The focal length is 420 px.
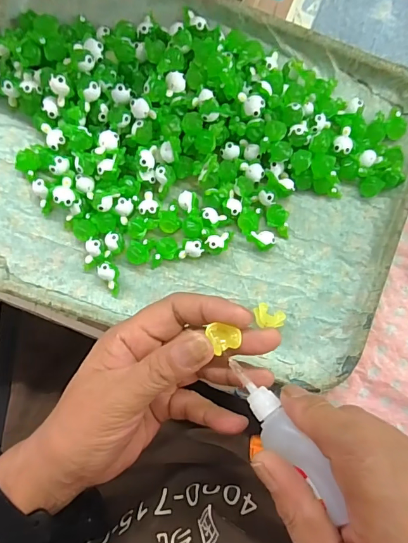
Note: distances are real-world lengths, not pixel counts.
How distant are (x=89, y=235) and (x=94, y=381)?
132 mm

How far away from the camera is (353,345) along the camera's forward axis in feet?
1.033

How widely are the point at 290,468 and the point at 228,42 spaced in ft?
1.016

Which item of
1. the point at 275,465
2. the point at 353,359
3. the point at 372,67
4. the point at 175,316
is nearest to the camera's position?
the point at 275,465

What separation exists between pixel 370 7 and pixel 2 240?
13.82 inches

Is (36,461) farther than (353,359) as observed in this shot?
No

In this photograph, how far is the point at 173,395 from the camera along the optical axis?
10.88 inches

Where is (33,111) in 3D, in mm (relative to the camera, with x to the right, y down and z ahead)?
(-124, -114, 335)

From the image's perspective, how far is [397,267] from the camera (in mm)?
343

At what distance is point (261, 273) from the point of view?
33.4cm

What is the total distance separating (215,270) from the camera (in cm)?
33.4

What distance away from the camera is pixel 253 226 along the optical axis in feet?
1.083

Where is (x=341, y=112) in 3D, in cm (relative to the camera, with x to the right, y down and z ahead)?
(11.0, -12.1, 34.5)

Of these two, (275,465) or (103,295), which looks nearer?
(275,465)

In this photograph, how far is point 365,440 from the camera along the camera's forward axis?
0.553 ft

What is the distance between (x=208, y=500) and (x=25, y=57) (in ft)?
1.128

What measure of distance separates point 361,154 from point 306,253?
0.087 m

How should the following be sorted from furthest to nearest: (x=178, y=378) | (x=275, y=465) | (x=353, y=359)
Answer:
(x=353, y=359) → (x=178, y=378) → (x=275, y=465)

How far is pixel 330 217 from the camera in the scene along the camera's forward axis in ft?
1.120

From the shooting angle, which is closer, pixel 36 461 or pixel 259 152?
pixel 36 461

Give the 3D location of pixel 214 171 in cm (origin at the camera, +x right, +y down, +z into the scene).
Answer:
(0.9, -7.2, 32.9)

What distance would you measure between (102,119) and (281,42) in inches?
5.99

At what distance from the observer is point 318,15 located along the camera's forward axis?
36.6cm
